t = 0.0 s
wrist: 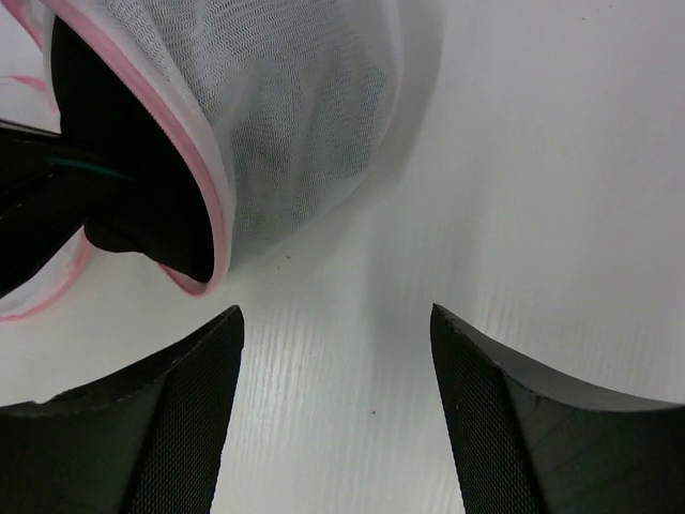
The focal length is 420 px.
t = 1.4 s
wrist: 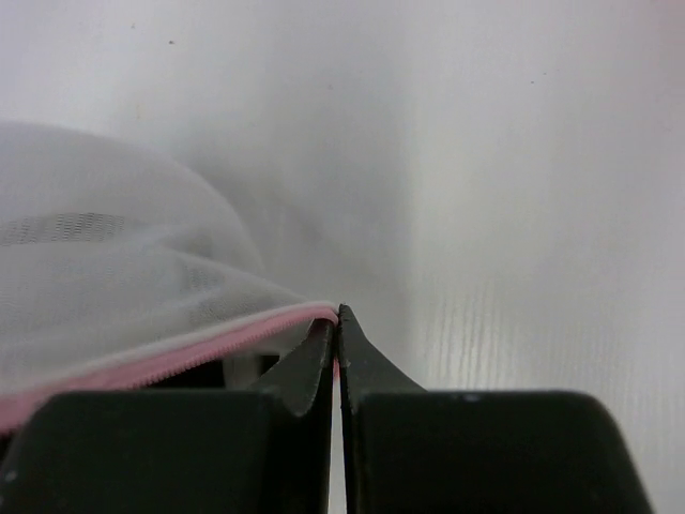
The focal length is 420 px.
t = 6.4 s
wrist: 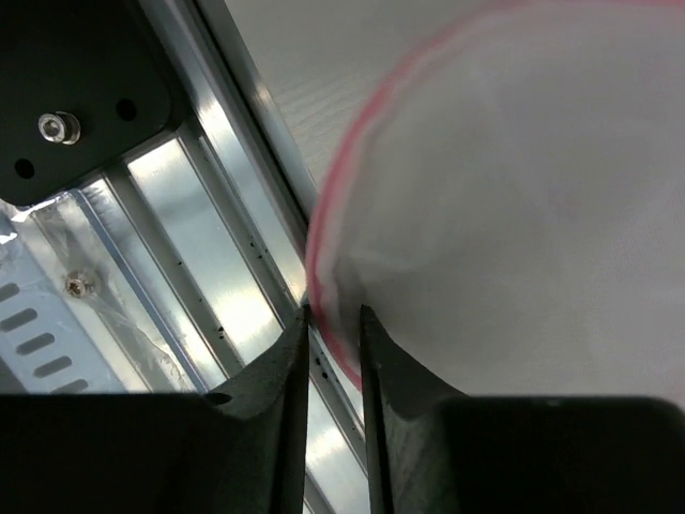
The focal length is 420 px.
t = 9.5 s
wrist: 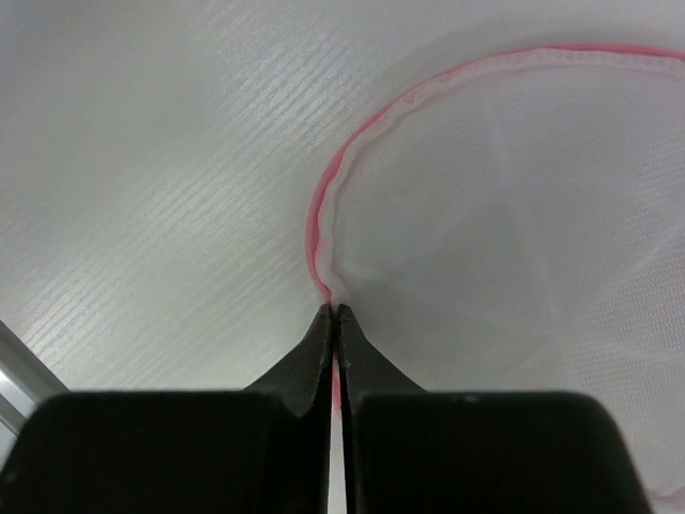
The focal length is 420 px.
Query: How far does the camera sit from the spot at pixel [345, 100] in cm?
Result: Roughly 13.4 cm.
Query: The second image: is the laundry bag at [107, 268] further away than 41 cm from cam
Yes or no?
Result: No.
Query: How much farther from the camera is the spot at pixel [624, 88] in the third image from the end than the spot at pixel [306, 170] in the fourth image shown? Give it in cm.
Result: 6.9 cm.
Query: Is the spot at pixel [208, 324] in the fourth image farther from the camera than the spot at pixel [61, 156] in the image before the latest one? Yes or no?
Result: Yes.
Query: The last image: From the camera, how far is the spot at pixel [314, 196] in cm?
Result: Roughly 14.2 cm.
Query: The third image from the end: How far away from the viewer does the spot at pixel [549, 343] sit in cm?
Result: Roughly 20.8 cm.
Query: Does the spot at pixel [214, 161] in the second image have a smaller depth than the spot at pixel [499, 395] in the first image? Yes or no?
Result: No.
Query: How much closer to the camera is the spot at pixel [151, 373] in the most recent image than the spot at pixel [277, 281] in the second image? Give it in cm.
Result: 7.0 cm.
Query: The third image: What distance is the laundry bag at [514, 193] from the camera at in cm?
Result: Roughly 12.8 cm.
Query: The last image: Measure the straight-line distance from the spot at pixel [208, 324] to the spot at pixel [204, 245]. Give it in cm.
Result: Roughly 3.0 cm.
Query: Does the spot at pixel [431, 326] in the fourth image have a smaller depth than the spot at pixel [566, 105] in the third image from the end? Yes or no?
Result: Yes.
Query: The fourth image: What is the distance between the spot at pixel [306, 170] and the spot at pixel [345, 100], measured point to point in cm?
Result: Roughly 2.6 cm.
